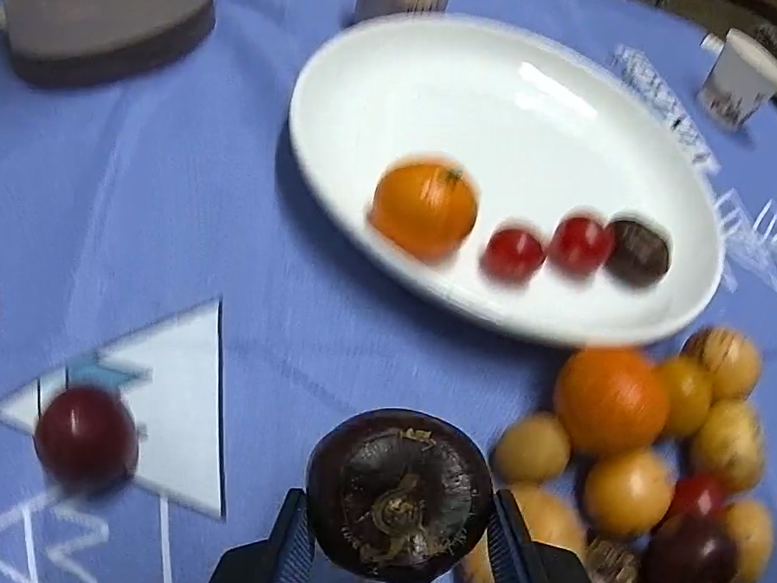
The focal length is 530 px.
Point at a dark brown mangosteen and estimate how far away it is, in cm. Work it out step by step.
Position in the image: (401, 498)
Edge pixels: (307, 469), (487, 523)
Size in the image = √((487 − 307)² + (523 − 469)²) = 188 px
Actual size ≈ 4.1 cm
Distance = focal length × actual size / size in the image = 530 × 4.1 / 188 = 11.6 cm
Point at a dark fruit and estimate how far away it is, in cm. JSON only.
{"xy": [637, 250], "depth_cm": 25.5}
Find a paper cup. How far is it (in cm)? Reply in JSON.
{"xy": [736, 79], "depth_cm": 37.0}
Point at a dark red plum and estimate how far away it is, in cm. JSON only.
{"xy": [83, 436], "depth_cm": 15.7}
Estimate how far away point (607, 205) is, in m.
0.302
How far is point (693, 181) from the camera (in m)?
0.299
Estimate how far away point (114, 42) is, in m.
0.250
